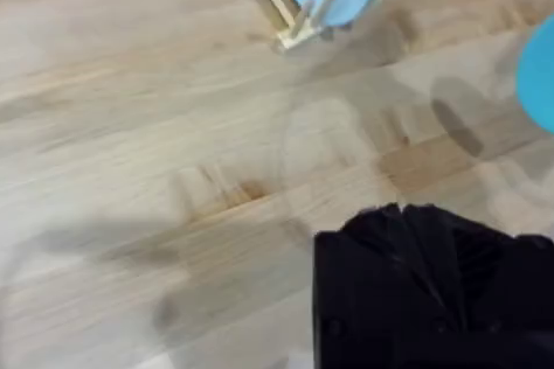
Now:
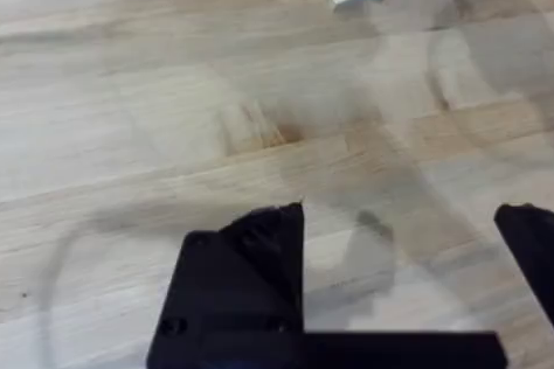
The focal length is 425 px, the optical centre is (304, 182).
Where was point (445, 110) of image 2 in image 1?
[405, 145]
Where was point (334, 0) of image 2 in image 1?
[284, 44]
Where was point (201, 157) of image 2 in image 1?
[161, 227]
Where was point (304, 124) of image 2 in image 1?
[267, 178]
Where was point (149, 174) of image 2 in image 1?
[105, 254]
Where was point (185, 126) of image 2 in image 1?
[140, 196]
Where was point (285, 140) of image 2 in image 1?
[250, 197]
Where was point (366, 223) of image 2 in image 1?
hidden
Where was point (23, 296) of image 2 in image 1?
out of view
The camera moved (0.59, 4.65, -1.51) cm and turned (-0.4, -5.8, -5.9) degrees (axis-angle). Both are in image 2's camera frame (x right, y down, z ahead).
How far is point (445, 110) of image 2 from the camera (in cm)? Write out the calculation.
Match in image 1: (405, 145)
Lens distortion: small
Corrected for the turn = (405, 145) rotated by (0.4, 5.8, 5.9) degrees = (455, 154)
Parallax in y = 154 − 110 = 44 px
Pixels from centre = 154 − 182 = -28 px
Depth = (focal length × move down − pixels from centre × move ahead) / parallax = (425 × 4.65 − (-28) × (-1.51)) / 44 = (1976.25 − 42.28) / 44 = 1933.97 / 44 = 44.0 cm
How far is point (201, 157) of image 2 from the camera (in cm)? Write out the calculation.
Match in image 1: (161, 227)
Lens distortion: small
Corrected for the turn = (161, 227) rotated by (0.4, 5.8, 5.9) degrees = (204, 210)
Parallax in y = 210 − 157 = 53 px
Pixels from centre = 210 − 182 = 28 px
Depth = (focal length × move down − pixels from centre × move ahead) / parallax = (425 × 4.65 − 28 × (-1.51)) / 53 = (1976.25 − (-42.28)) / 53 = 2018.53 / 53 = 38.1 cm
